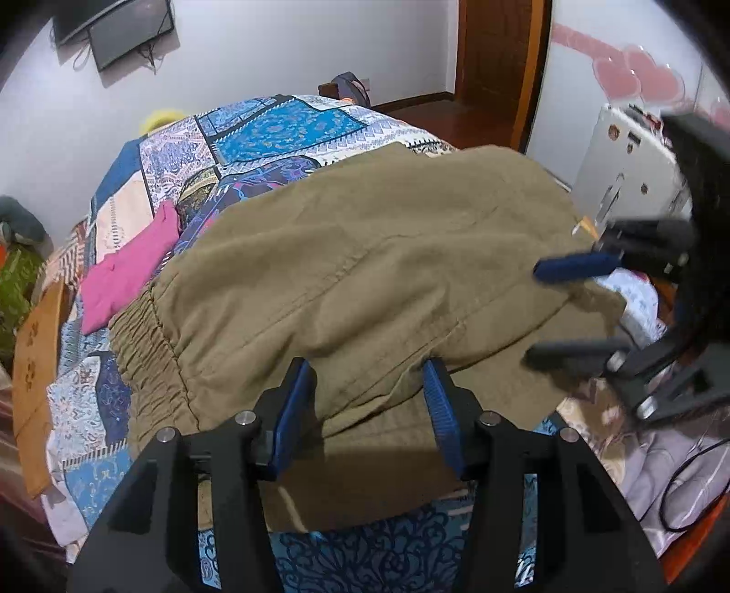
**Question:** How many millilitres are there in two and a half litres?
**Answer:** 2,500 millilitres

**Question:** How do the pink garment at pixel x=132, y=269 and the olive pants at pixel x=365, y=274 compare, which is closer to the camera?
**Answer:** the olive pants

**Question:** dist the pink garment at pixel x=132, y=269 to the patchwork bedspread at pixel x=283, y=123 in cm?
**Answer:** 38.9 centimetres

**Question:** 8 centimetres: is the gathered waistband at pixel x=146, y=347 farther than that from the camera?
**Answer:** yes

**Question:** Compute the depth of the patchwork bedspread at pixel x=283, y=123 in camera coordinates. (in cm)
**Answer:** 46.5 centimetres

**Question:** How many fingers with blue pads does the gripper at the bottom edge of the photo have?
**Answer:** It has two fingers with blue pads.

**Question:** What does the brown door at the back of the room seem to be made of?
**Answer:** Dark brown wood

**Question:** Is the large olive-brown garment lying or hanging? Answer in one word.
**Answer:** Lying

